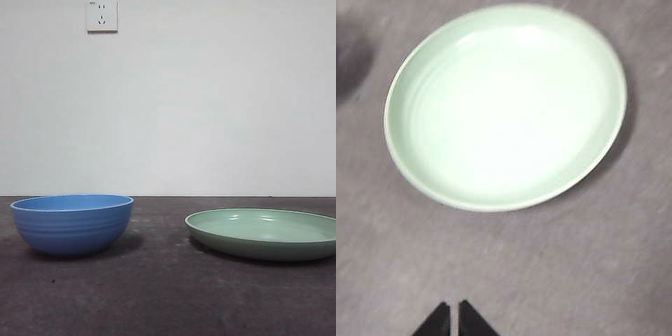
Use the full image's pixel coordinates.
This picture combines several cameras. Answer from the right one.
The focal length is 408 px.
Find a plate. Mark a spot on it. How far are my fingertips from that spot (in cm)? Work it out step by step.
Where the fingertips would meet: pixel (455, 315), depth ~ 12.3 cm
Plate: pixel (506, 104), depth ~ 36.6 cm
Ahead = object depth - fingertip depth = 36.6 - 12.3 = 24.3 cm
Right of the fingertips ~ 4.7 cm
Down from the fingertips ~ -13.1 cm
Total distance = sqrt(ahead**2 + right**2 + down**2) = sqrt(24.3**2 + 4.7**2 + (-13.1)**2) = 28.0 cm
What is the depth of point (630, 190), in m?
0.318
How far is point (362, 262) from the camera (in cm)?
34.8
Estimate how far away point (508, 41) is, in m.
0.386
